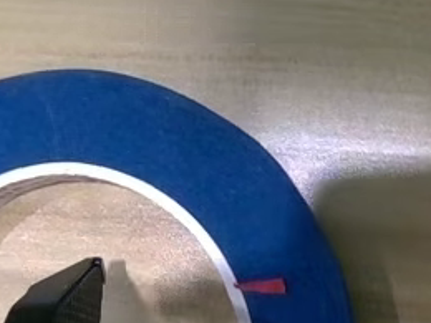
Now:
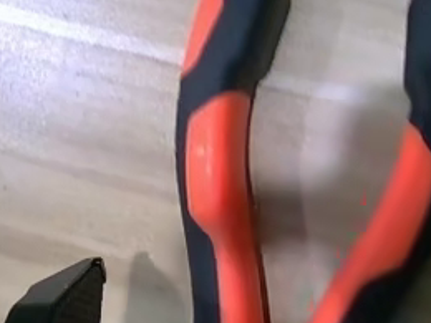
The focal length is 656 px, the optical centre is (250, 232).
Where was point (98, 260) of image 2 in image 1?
on the gripper
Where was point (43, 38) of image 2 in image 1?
out of view
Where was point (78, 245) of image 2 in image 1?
out of view
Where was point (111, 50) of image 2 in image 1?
out of view
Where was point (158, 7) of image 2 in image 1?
out of view
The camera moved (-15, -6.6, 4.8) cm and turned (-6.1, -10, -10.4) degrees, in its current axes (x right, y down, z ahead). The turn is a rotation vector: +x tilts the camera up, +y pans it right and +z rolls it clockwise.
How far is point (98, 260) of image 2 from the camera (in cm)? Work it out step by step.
In image 1: it moves with the camera, so can't triangulate
Depth by eye: about 12.5 cm
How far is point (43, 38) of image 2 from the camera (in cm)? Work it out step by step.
In image 1: out of view, so can't triangulate
Depth by eye: about 14.4 cm
